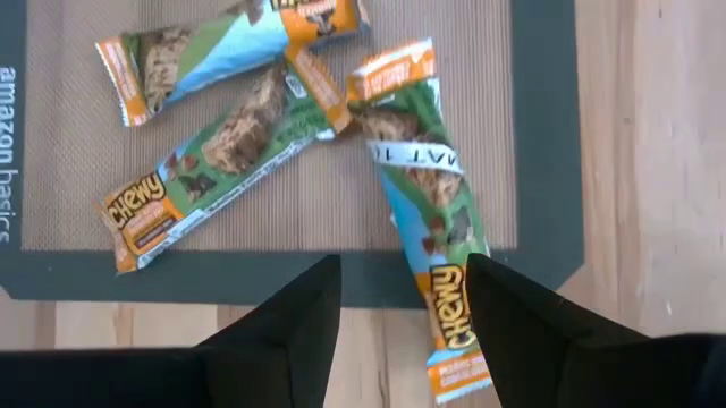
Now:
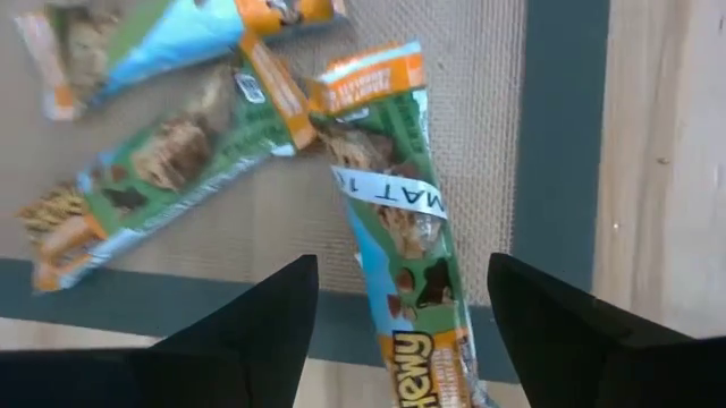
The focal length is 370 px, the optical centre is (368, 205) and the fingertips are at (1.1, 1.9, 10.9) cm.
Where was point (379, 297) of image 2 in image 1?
[415, 243]
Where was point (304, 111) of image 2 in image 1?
[341, 101]
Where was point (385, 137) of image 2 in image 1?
[410, 114]
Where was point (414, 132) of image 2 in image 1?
[432, 109]
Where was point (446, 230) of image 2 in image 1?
[465, 183]
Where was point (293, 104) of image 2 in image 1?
[331, 97]
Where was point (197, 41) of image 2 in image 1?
[251, 52]
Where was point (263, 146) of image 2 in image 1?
[309, 132]
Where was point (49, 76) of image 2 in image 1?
[123, 92]
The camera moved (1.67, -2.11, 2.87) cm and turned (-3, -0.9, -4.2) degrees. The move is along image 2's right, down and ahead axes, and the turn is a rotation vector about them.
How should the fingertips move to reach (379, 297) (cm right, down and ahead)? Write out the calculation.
In image 1: (415, 243)
Lens distortion: small
Without the rotation = (415, 243) rotated by (3, 0.9, 4.2) degrees = (419, 227)
Shift in y = 227 - 297 = -70 px
Pixels from centre = 227 - 205 = 22 px
Depth = (focal length × move down - pixels from centre × move ahead) / shift = (370 × (-2.11) - 22 × 2.87) / (-70) = (-780.7 - 63.14) / (-70) = -843.84 / (-70) = 12.1 cm
Right of the camera = (x - centre x) × depth / focal length = (379 - 368) × 12.1 / 370 = 0.4 cm
Down from the camera = (y - centre y) × depth / focal length = (297 - 205) × 12.1 / 370 = 3.0 cm
Offset = (right, down, depth) - fingertips = (0.4, 3.0, 12.1) - (1.1, 1.9, 10.9) = (-0.7, 1.1, 1.2) cm
Between the fingers? maybe
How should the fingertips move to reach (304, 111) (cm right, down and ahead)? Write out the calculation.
In image 1: (341, 101)
Lens distortion: small
Without the rotation = (341, 101) rotated by (3, 0.9, 4.2) degrees = (355, 78)
Shift in x = 355 - 304 = 51 px
Pixels from centre = 355 - 368 = -13 px
Depth = (focal length × move right - pixels from centre × move ahead) / shift = (370 × 1.67 - (-13) × 2.87) / 51 = (617.9 - (-37.31)) / 51 = 655.21 / 51 = 12.8 cm
Right of the camera = (x - centre x) × depth / focal length = (304 - 368) × 12.8 / 370 = -2.2 cm
Down from the camera = (y - centre y) × depth / focal length = (111 - 205) × 12.8 / 370 = -3.3 cm
Offset = (right, down, depth) - fingertips = (-2.2, -3.3, 12.8) - (1.1, 1.9, 10.9) = (-3.3, -5.2, 1.9) cm
Between the fingers? no
